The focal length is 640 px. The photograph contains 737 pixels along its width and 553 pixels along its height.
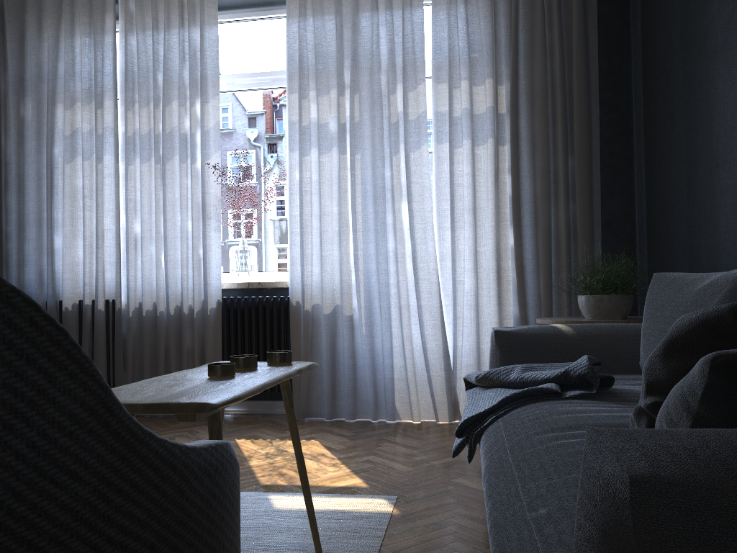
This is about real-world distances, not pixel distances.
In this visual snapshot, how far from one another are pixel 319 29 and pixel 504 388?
2.63 meters

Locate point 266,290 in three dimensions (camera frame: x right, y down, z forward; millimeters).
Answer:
(-652, 25, 4085)

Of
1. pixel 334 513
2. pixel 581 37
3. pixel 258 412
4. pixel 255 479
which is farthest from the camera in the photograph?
pixel 258 412

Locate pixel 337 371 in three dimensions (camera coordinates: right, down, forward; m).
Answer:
(-0.19, 0.51, 3.82)

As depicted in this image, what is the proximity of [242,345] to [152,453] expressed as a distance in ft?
11.4

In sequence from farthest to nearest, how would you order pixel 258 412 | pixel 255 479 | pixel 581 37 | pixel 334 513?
pixel 258 412 > pixel 581 37 > pixel 255 479 > pixel 334 513

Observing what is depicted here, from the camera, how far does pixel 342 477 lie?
257cm

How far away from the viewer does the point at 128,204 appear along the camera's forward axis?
4.00 metres

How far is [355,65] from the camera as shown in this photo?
3.79 meters

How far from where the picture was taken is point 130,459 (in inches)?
21.1

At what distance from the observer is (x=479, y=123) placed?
12.1ft

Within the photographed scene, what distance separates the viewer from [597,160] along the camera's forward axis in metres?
3.64

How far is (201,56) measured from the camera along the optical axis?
12.9 feet

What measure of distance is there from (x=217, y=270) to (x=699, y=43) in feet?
9.24

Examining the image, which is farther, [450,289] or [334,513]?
[450,289]

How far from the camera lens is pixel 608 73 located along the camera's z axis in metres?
3.78

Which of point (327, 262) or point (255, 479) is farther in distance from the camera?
point (327, 262)

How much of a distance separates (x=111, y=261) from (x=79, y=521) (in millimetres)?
3878

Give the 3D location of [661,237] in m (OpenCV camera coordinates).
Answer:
(1.51, -0.26, 3.29)

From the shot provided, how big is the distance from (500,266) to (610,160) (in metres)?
0.93

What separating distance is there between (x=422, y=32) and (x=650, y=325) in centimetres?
243

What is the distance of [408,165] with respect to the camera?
12.2 feet

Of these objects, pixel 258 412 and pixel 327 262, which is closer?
pixel 327 262
